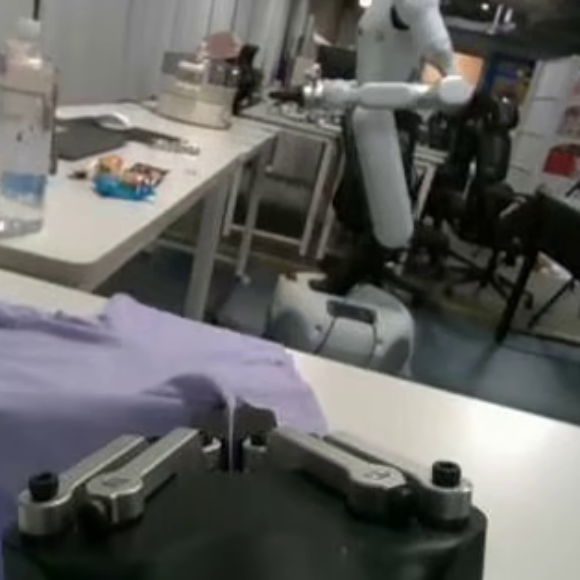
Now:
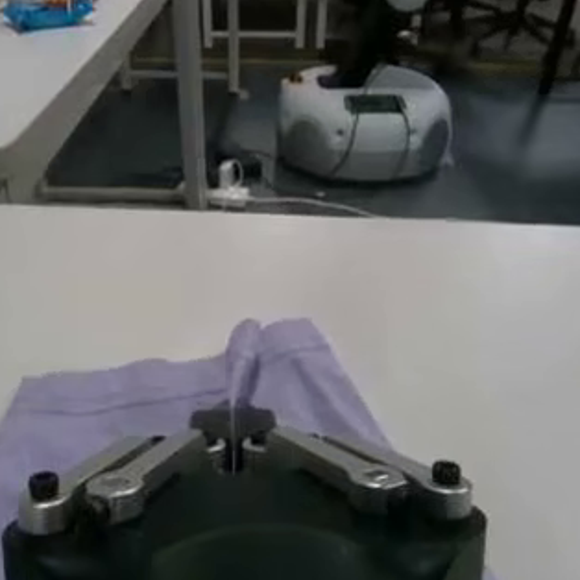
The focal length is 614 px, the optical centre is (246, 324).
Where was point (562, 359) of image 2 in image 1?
[376, 432]
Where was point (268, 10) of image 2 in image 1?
[280, 218]
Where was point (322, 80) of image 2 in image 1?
[313, 283]
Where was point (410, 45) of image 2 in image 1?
[394, 274]
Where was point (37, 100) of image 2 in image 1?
[110, 241]
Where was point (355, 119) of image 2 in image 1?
[333, 320]
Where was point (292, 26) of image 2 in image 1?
[299, 236]
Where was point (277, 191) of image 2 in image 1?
hidden
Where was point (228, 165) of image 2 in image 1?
hidden
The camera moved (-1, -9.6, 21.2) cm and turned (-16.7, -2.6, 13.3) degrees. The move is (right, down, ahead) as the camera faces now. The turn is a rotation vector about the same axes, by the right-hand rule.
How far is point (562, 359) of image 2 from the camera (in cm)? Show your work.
Same point in image 1: (376, 432)
Lens distortion: small
With the camera's turn undone = (376, 432) rotated by (16.7, 2.6, -13.3) degrees = (406, 217)
Parallax in x = 406 - 562 = -156 px
Pixels from centre = 406 - 246 = 160 px
Depth = (focal length * move right - pixels from centre * move ahead) / parallax = (614 * (-1) - 160 * 21.2) / (-156) = (-614 - 3392) / (-156) = -4006 / (-156) = 25.7 cm
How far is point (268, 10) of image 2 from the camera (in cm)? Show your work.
Same point in image 1: (280, 218)
Lens distortion: small
With the camera's turn undone = (280, 218) rotated by (16.7, 2.6, -13.3) degrees = (263, 10)
Parallax in x = 263 - 268 = -5 px, too small to triangulate
Depth: about 362.6 cm
